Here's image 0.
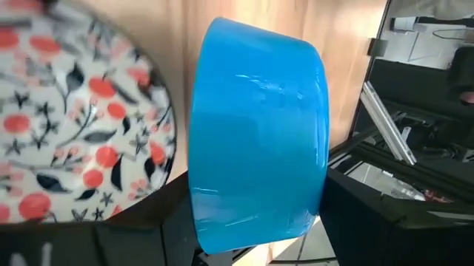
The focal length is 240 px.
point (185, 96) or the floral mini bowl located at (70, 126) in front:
the floral mini bowl located at (70, 126)
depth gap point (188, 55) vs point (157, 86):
6.4 cm
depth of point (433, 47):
298.7 cm
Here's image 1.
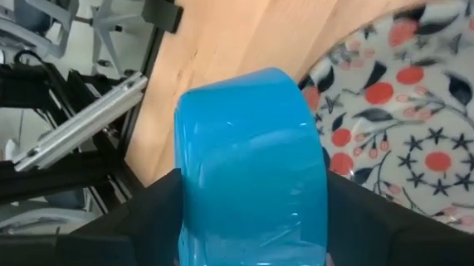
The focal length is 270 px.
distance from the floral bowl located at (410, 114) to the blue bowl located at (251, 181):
9.0 cm
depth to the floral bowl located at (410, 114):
13.0 cm
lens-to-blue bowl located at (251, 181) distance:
9.2 cm
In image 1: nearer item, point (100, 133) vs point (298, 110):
point (298, 110)
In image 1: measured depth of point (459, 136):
12.2 cm
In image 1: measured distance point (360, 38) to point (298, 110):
3.9 cm
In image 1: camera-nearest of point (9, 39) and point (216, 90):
point (216, 90)
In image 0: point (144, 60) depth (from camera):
9.8 cm
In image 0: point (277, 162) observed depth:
7.9 cm
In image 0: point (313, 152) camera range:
8.1 cm
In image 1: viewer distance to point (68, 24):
138.4 cm
